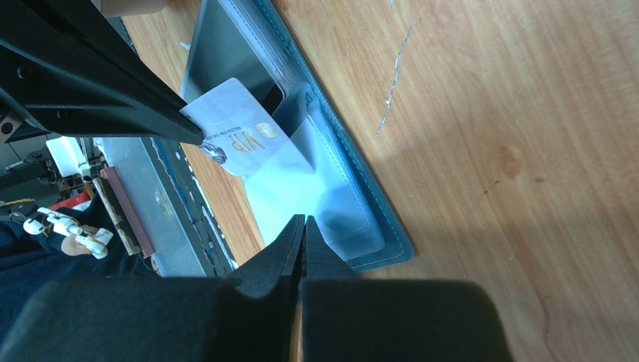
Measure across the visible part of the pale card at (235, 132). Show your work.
Actual span ~ 4.5 cm
Opposite edges: (203, 95), (262, 164)
Span in pixels = sqrt((262 - 203)**2 + (164 - 95)**2) = 91 px
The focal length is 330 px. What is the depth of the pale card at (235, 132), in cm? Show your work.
Depth = focal length * actual span / span in pixels = 330 * 4.5 / 91 = 16.3 cm
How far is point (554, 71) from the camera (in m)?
0.075
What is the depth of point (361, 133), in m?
0.127
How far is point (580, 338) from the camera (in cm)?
9.2
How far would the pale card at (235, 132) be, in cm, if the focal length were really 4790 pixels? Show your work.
Depth = focal length * actual span / span in pixels = 4790 * 4.5 / 91 = 236.9 cm
